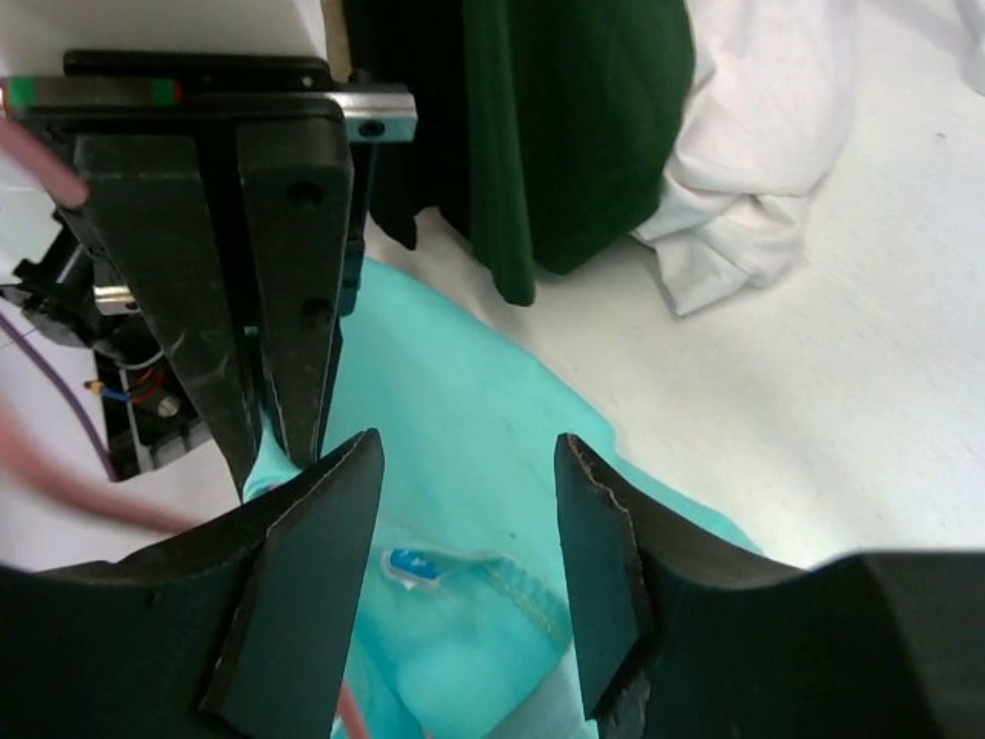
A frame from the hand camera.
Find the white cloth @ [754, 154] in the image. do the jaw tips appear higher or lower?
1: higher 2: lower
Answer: 2
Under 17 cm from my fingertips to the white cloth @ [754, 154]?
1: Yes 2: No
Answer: 2
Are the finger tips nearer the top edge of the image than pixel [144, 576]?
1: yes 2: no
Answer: 1
